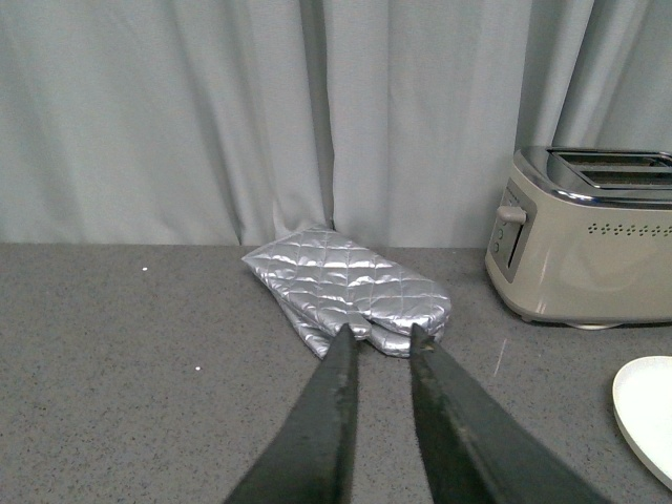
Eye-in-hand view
Q: Please report the distance between the lens and the toaster.
(A) 0.461 m (B) 0.213 m
A: (A)
Q: Need the left-right offset of the toaster wrt the fingertips.
(A) right by 0.261 m (B) left by 0.261 m
A: (A)
